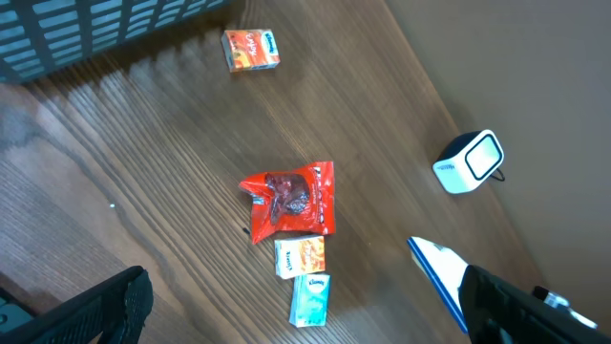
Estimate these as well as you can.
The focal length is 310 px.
<question>Describe the orange tissue pack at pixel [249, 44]'s position with the gripper's fingertips as the reference point: three values x, y, z in cm, camera axes x right, y forward, z up.</question>
<answer>(-7.8, 34.1, 21.5)</answer>
